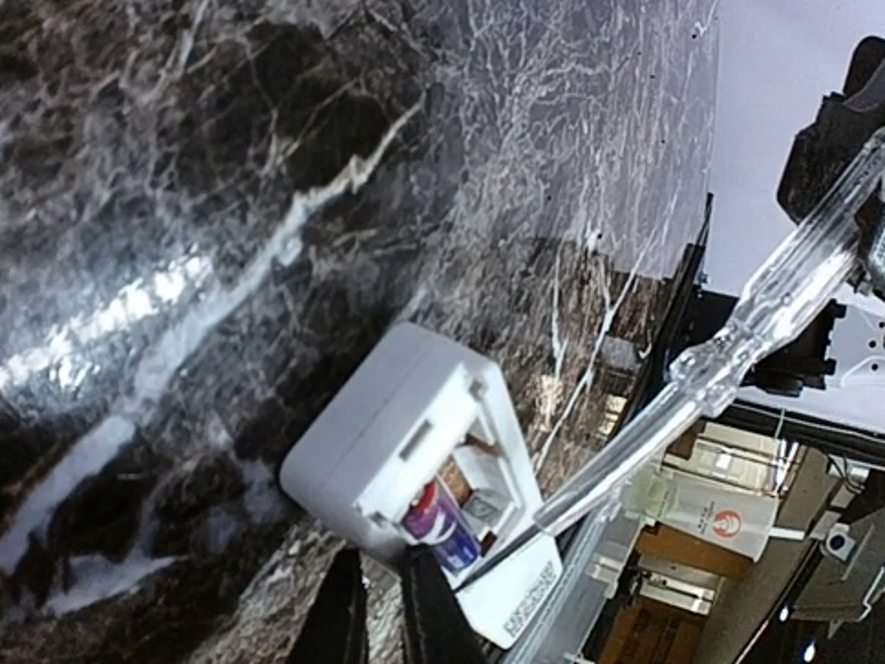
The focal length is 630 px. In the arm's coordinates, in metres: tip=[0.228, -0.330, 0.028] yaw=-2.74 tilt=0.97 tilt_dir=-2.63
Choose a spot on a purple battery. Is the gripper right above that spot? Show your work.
Purple battery: pixel (436, 524)
Where the gripper would land: (305, 531)
Error right in the picture ≈ 0.009 m
Error up in the picture ≈ 0.006 m
Picture right, in the arm's axes = (cos(yaw), sin(yaw)) = (cos(-2.74), sin(-2.74)) = (-0.920, -0.391)
Picture up, in the arm's axes = (-sin(yaw), cos(yaw)) = (0.391, -0.920)
Move = error right × picture right + error up × picture up = 0.009 × (-0.920, -0.391) + 0.006 × (0.391, -0.920) = (-0.006, -0.009) m
Goal = tip + move = (0.228, -0.330) + (-0.006, -0.009) = (0.222, -0.339) m
Length of the move = √((-0.006)² + (-0.009)²) = 0.011 m
Lined up (within 0.02 m)? 0.011 < 0.02, so yes
